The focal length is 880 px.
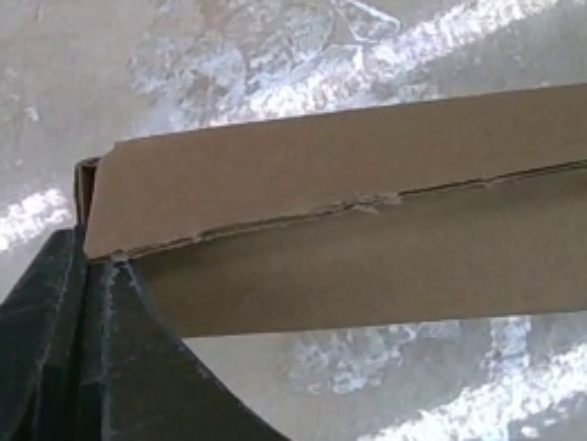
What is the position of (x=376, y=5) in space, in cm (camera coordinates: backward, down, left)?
(-28.2, -6.9, -2.6)

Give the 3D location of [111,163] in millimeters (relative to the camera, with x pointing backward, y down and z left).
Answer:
(-146, -10, 31)

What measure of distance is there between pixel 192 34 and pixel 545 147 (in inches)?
6.45

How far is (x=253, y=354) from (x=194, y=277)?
0.465 ft

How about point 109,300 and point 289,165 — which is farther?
point 289,165

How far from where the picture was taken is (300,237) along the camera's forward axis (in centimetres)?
14.3

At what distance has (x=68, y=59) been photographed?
279 millimetres

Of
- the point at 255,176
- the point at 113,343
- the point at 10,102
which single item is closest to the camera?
the point at 113,343

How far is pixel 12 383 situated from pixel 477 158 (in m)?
0.08

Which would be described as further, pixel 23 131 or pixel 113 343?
pixel 23 131

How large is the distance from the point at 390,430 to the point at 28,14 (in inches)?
6.88

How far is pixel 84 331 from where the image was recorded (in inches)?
4.04

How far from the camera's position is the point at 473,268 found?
0.498 ft

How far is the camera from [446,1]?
283 mm

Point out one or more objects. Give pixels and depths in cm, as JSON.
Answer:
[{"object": "paper box", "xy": [486, 174], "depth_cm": 13.7}]

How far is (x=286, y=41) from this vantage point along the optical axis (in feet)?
0.92

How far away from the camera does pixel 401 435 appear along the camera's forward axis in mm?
284

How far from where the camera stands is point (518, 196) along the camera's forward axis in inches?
5.73
